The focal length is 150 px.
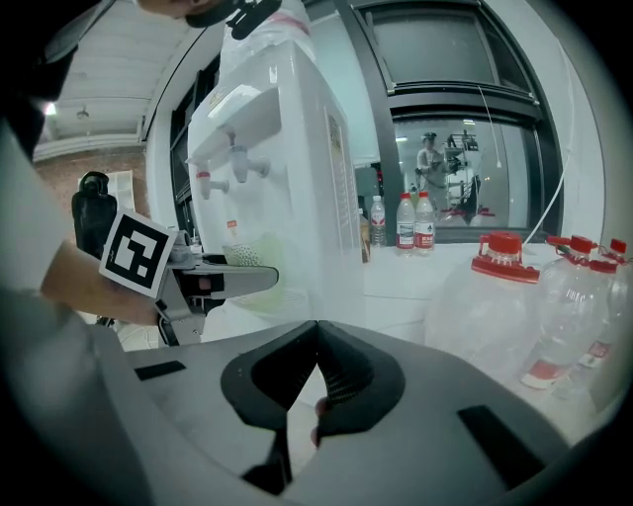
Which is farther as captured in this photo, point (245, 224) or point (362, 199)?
point (362, 199)

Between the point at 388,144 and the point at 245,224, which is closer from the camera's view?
the point at 245,224

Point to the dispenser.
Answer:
(282, 149)

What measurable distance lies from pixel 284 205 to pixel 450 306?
39.7 centimetres

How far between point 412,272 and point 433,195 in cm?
55.6

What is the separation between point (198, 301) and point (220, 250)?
0.560 feet

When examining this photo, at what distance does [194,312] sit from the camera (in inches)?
5.63

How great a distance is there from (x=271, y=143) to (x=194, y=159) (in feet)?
0.683

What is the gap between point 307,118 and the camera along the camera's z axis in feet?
0.471

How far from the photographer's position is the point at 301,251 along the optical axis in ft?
0.598

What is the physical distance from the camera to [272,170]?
0.200 meters

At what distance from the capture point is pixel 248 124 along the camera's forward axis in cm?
18.2

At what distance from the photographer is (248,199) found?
0.772ft

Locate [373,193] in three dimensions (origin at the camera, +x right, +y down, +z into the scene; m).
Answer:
(0.296, -0.297, 0.762)

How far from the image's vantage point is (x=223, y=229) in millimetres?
287

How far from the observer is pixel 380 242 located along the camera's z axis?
635 mm

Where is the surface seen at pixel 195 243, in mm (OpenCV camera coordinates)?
(-1470, -48, 1484)
